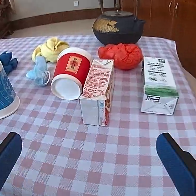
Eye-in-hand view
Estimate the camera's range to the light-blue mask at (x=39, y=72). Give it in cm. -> 30.9 cm
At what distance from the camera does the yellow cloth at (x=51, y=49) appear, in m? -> 0.371 m
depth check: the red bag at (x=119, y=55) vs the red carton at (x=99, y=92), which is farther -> the red bag
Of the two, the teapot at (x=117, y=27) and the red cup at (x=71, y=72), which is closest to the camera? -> the red cup
